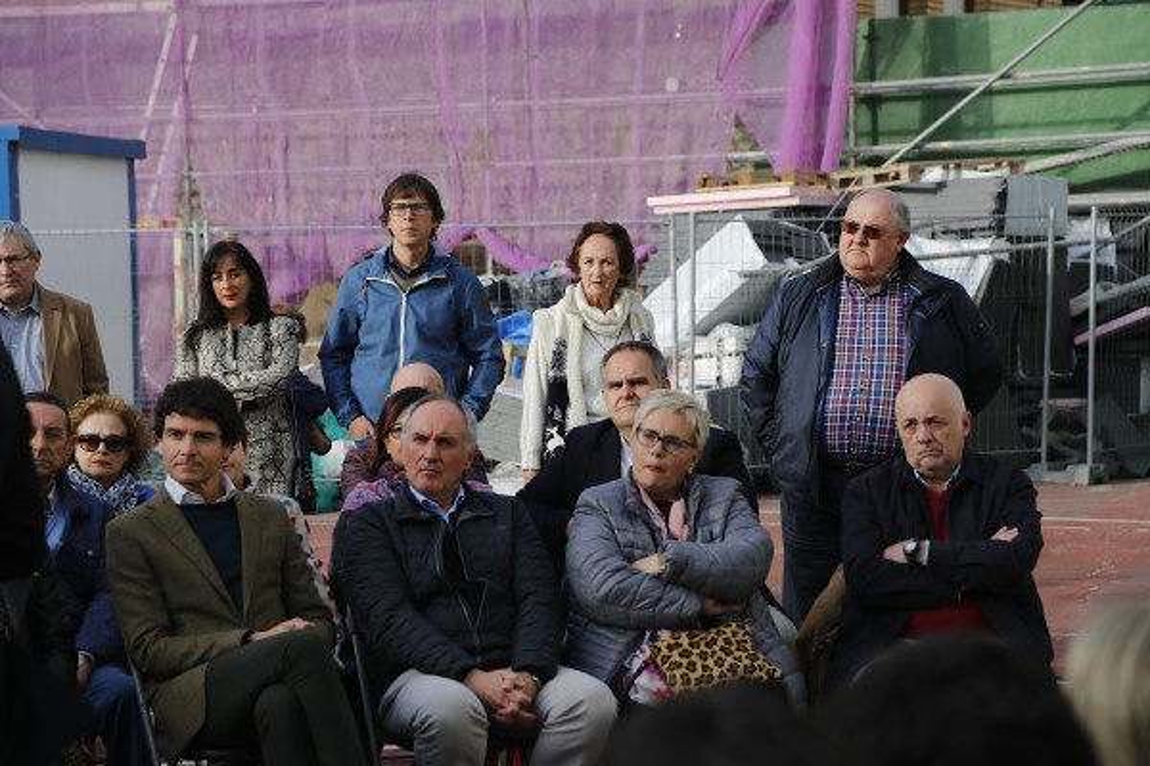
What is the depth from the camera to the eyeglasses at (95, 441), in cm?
1039.4
